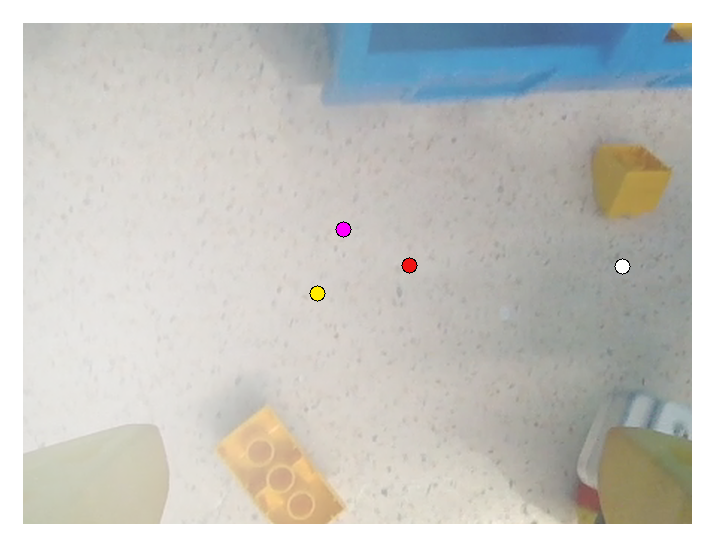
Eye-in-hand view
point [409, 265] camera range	31.6 cm
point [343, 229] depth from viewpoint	30.9 cm
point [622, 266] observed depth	34.8 cm
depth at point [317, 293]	30.4 cm
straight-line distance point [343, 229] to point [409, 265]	4.1 cm
